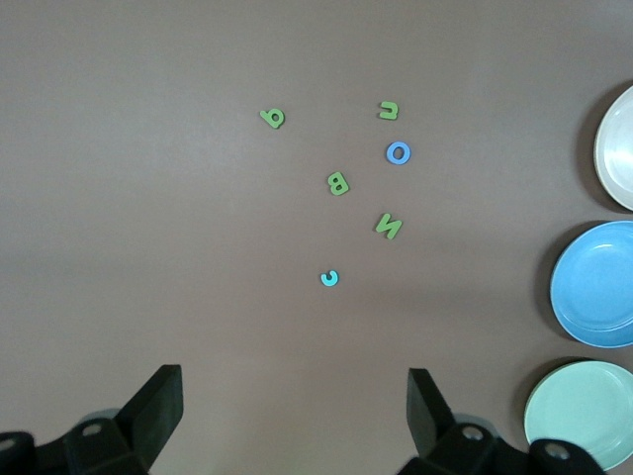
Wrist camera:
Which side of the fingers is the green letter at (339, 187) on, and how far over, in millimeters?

40 millimeters right

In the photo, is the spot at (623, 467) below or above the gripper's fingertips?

Below

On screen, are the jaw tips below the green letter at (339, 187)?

Yes

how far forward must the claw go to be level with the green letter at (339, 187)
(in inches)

Around 16.6 inches

